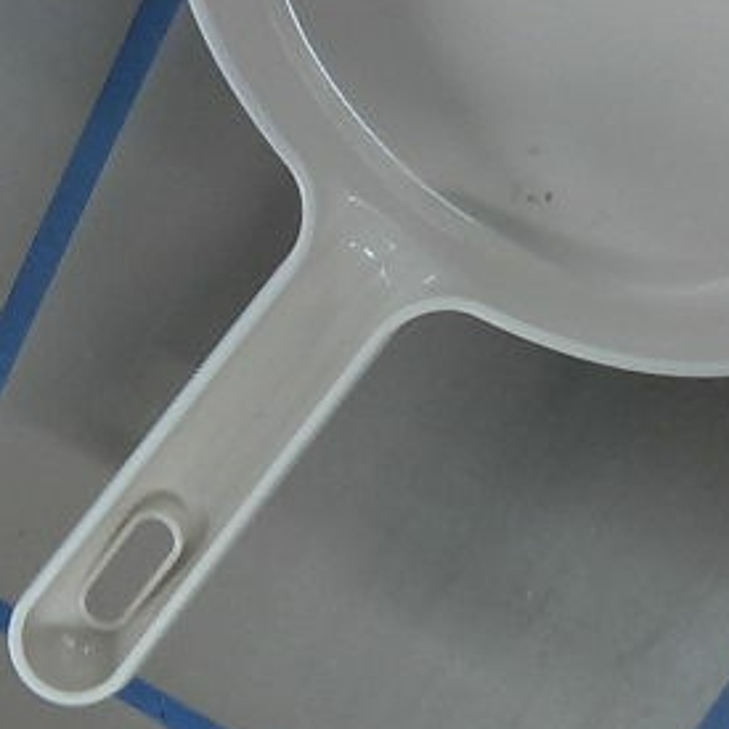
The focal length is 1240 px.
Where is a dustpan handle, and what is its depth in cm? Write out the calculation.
Position in the image: (110, 595)
Endpoints: (30, 688), (394, 229)
Apparent size = sqrt((394 - 30)^2 + (688 - 229)^2) = 586 px
True size ≈ 13.7 cm
Depth = focal length * true size / apparent size = 1240 * 13.7 / 586 = 29.0 cm
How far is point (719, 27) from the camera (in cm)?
31.2
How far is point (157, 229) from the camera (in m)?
0.35
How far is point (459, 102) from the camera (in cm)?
32.5
